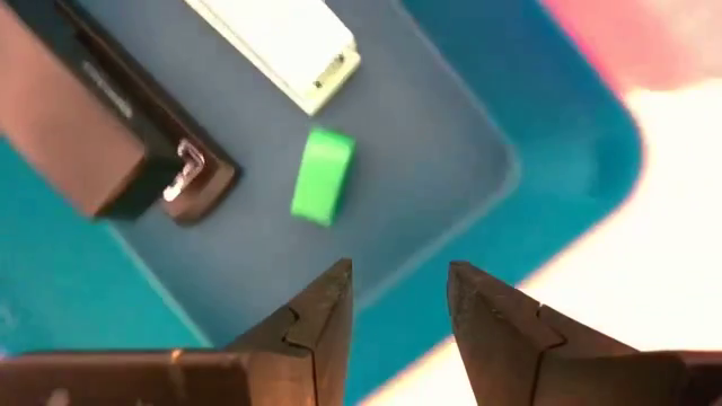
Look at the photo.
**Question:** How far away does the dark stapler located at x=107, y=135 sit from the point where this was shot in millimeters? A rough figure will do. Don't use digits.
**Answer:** one hundred thirteen millimetres

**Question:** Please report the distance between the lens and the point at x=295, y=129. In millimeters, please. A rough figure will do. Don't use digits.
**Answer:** one hundred sixty-four millimetres

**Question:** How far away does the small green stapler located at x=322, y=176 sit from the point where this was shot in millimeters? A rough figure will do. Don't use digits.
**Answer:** one hundred forty-seven millimetres

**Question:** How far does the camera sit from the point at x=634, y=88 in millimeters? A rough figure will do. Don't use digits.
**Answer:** one hundred fifty-eight millimetres

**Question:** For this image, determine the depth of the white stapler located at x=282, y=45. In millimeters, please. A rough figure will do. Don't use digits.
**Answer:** one hundred twenty-eight millimetres

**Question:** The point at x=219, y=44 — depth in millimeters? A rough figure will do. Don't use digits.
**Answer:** one hundred sixty-two millimetres

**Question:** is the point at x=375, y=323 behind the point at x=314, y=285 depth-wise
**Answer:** yes

